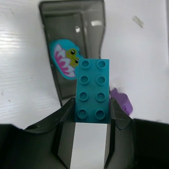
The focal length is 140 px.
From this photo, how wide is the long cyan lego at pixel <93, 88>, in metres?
0.031
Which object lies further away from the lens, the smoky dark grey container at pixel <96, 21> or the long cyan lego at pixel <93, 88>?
smoky dark grey container
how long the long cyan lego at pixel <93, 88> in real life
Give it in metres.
0.061
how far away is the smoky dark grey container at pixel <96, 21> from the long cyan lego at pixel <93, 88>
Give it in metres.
0.116
